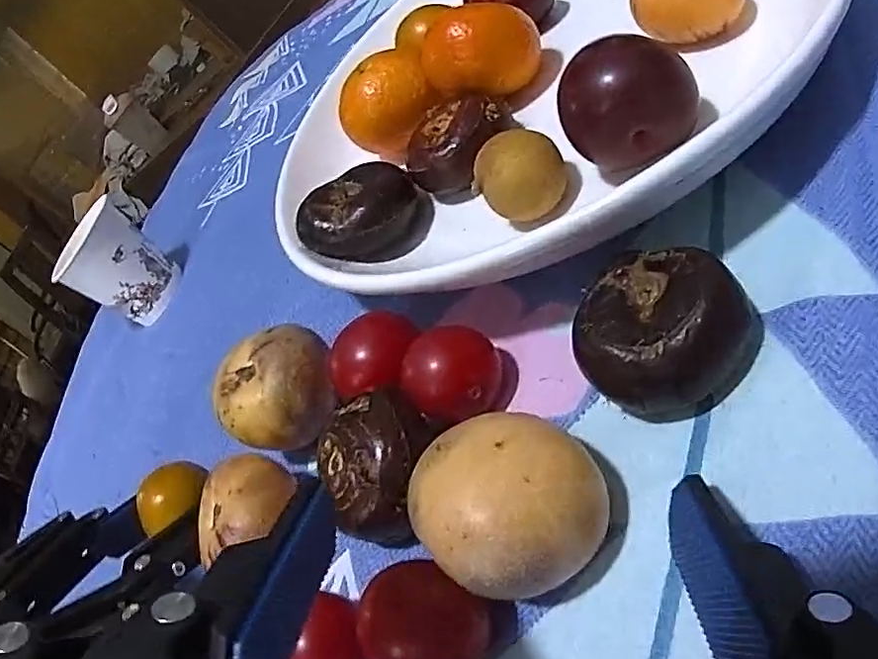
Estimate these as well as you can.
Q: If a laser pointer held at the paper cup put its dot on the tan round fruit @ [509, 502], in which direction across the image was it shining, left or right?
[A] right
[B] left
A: A
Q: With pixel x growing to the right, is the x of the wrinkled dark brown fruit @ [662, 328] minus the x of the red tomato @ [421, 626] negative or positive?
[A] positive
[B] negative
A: A
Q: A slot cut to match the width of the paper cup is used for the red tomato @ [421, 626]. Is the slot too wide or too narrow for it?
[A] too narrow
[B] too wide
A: B
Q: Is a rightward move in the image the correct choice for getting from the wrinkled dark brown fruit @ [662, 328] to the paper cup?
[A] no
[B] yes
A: A
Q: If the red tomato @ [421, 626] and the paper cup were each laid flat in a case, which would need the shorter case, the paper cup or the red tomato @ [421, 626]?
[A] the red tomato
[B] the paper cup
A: A
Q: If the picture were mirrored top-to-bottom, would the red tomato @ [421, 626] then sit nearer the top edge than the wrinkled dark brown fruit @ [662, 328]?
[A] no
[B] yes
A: B
